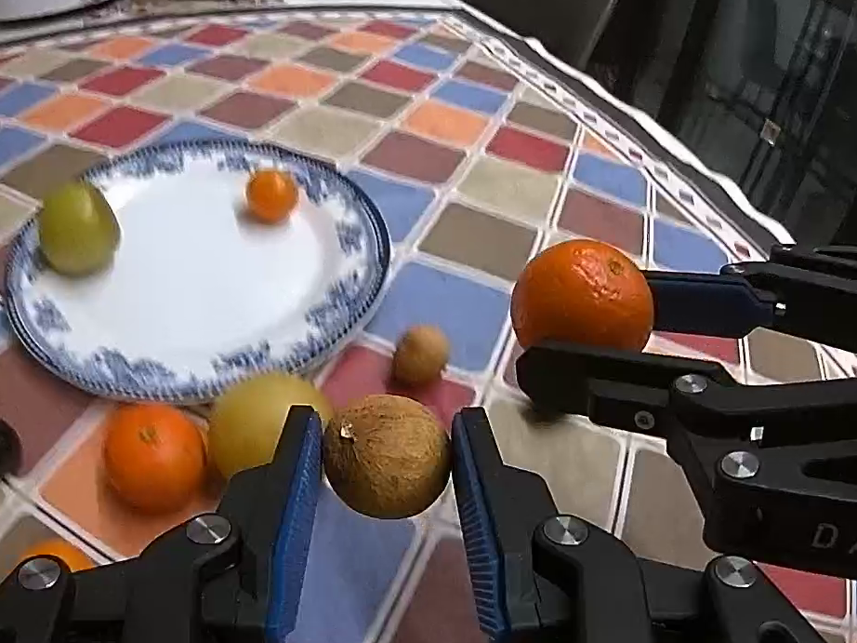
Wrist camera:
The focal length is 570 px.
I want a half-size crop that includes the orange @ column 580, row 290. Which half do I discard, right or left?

Left.

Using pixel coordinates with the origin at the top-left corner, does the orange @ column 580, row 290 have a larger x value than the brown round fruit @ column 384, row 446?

Yes.

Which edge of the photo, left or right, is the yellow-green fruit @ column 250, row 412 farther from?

Right.

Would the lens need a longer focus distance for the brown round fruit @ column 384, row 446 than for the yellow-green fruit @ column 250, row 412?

No.

